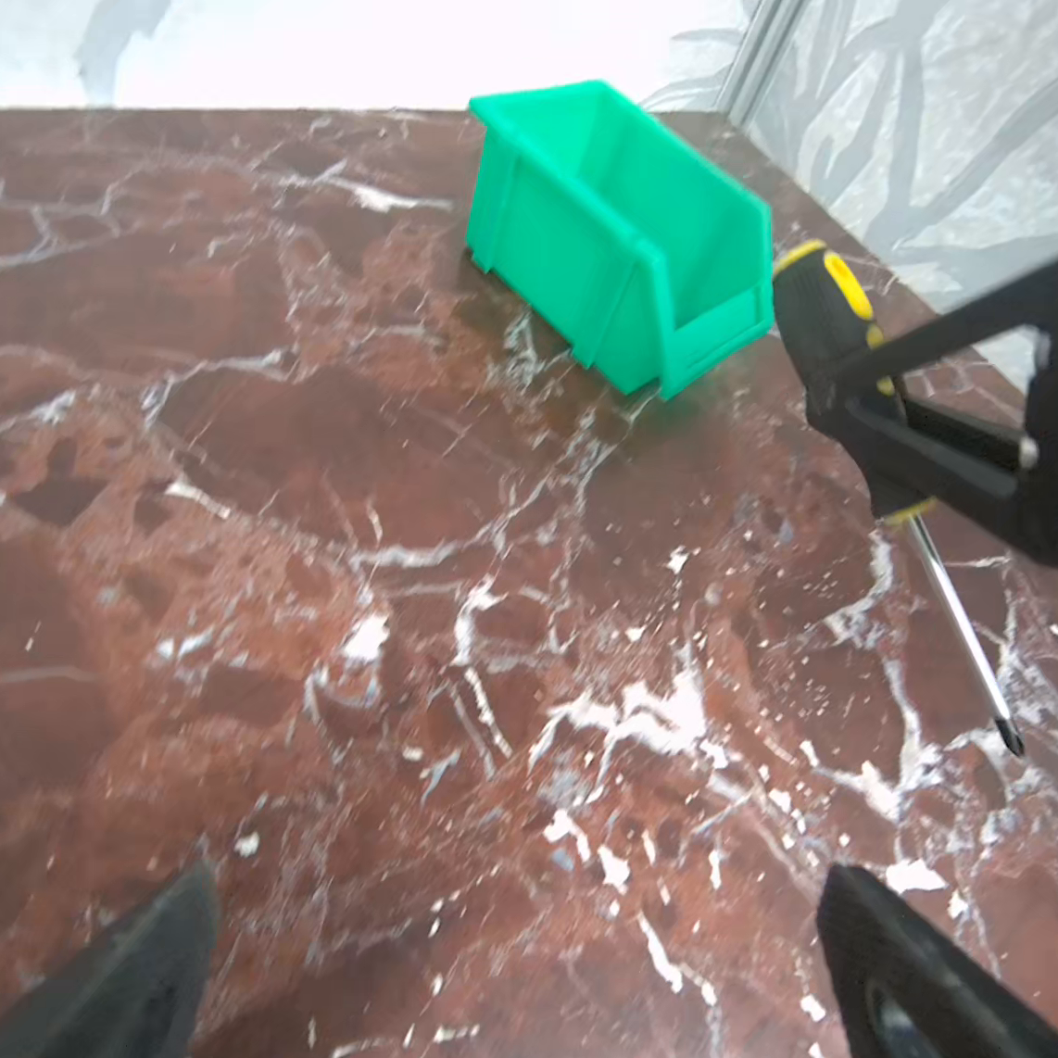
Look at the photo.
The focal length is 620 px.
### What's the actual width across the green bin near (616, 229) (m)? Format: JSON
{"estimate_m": 0.187}

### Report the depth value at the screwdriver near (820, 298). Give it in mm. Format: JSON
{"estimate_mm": 188}

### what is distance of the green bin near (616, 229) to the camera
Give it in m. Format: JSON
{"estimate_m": 0.312}

